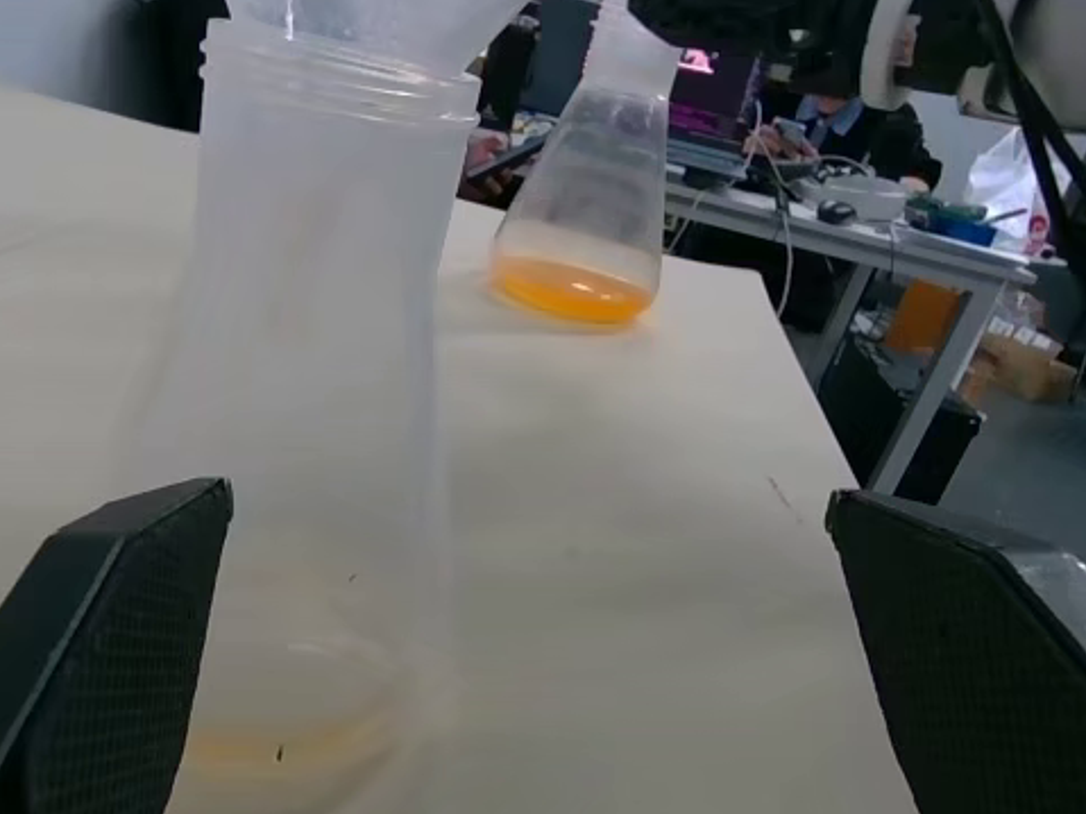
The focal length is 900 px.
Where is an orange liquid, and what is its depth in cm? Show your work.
Pixel: (556, 286)
Edge pixels: (493, 269), (641, 311)
Size in pixels = √((641 - 493)² + (311 - 269)²) = 154 px
Actual size ≈ 9.3 cm
Depth = focal length · actual size / size in pixels = 900 · 9.3 / 154 = 54.4 cm
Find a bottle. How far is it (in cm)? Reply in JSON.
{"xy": [577, 246], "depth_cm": 51.5}
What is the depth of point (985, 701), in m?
0.072
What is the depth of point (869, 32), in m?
0.351
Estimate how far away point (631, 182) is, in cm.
50.4
